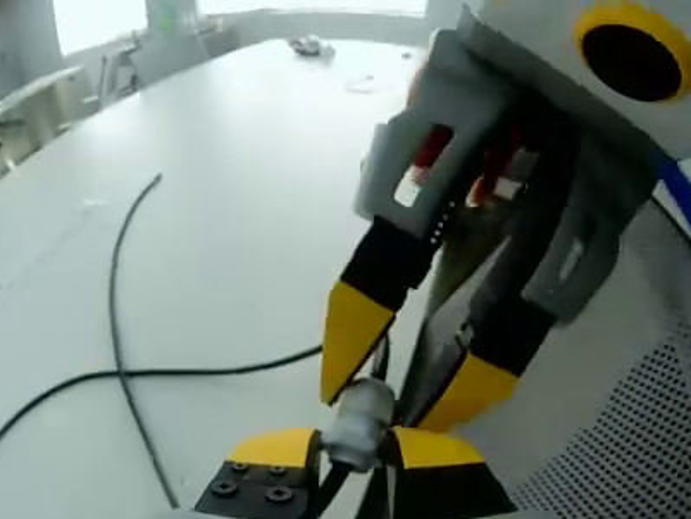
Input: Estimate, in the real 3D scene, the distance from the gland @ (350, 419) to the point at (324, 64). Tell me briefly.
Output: Straight line: 134.9 centimetres.
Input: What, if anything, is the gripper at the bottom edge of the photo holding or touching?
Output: It is touching a small grey cylindrical fitting with a dark cable running from it.
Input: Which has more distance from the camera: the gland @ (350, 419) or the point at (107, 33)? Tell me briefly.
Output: The point at (107, 33) is more distant.
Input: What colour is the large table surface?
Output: White
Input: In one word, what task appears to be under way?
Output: Assembly
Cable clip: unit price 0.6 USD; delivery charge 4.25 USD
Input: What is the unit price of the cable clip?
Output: 0.6 USD
